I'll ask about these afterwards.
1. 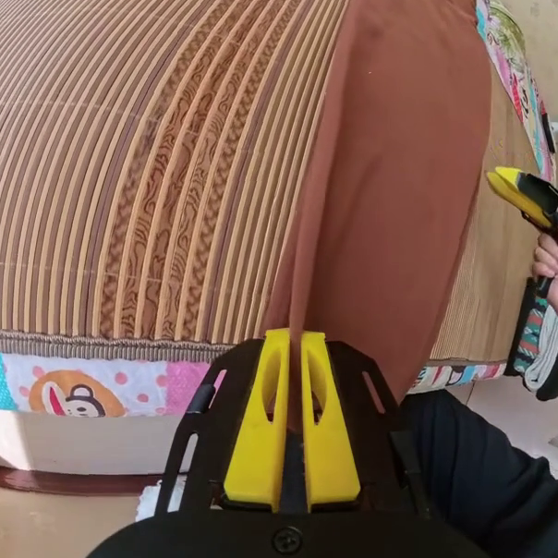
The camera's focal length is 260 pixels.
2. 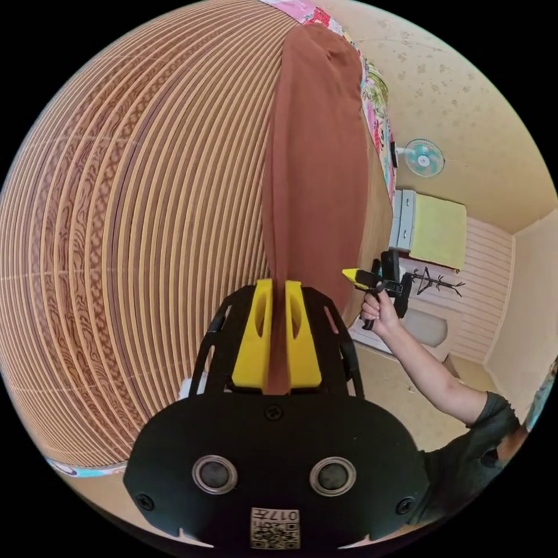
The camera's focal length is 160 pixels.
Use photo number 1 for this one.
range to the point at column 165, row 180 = 16.8 centimeters
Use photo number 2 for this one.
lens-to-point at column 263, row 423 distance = 4.2 centimeters
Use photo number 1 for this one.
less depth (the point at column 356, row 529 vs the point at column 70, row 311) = The point at column 356, row 529
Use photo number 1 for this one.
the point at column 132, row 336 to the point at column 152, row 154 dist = 12.5 centimeters
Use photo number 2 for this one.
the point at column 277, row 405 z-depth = 4.8 centimeters
